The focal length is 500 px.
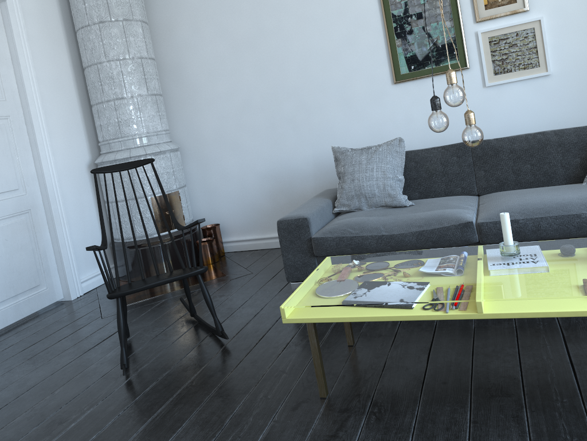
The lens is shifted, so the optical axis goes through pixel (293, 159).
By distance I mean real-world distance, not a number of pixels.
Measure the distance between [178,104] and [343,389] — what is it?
10.7 feet

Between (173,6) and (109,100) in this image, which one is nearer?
(109,100)

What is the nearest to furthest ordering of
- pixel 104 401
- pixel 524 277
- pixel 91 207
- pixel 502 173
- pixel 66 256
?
1. pixel 104 401
2. pixel 502 173
3. pixel 66 256
4. pixel 91 207
5. pixel 524 277

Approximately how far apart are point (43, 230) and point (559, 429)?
12.0 feet

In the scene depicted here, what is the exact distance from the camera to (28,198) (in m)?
3.84

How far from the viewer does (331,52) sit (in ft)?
13.4

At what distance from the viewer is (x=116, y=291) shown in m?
2.52

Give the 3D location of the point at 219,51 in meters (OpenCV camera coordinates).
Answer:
(-0.65, -0.95, 4.42)

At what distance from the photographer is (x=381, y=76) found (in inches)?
156

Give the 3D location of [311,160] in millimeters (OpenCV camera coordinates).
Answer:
(152, 2, 4255)

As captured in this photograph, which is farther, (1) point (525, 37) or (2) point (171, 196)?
(2) point (171, 196)

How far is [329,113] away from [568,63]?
1754 millimetres

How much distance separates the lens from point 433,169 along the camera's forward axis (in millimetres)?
3494

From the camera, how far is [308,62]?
415 cm

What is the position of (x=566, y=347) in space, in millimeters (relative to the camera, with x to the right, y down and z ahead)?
(1098, 752, 2029)

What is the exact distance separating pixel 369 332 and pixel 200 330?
0.99 m

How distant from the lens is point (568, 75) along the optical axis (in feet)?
11.5

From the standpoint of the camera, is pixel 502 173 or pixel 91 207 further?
pixel 91 207

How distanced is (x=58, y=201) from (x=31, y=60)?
1.12 metres

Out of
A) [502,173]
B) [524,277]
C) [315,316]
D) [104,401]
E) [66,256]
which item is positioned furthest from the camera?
[524,277]

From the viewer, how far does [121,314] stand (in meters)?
2.50

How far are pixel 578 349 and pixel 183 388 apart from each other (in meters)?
1.63

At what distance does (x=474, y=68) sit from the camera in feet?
12.2
